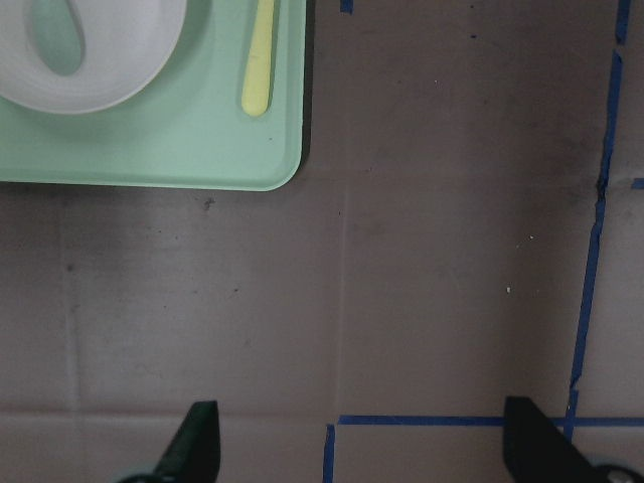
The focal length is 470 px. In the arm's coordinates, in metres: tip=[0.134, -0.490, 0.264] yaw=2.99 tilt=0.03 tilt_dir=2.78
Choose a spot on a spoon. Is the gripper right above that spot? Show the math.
Spoon: pixel (56, 30)
Spot straight below the gripper: (330, 274)
Gap right in the image ~ -0.216 m
Gap up in the image ~ 0.209 m
Image right, in the arm's axes = (cos(yaw), sin(yaw)) = (cos(2.99), sin(2.99)) = (-0.989, 0.151)
Image up, in the arm's axes = (-sin(yaw), cos(yaw)) = (-0.151, -0.989)
Move = gap right * image right + gap up * image up = -0.216 * (-0.989, 0.151) + 0.209 * (-0.151, -0.989) = (0.182, -0.239) m
Target = tip + move = (0.134, -0.490) + (0.182, -0.239) = (0.316, -0.729) m
Length of the move = sqrt(0.182**2 + (-0.239)**2) = 0.300 m
Lined up (within 0.02 m)? 0.300 >= 0.02, so no
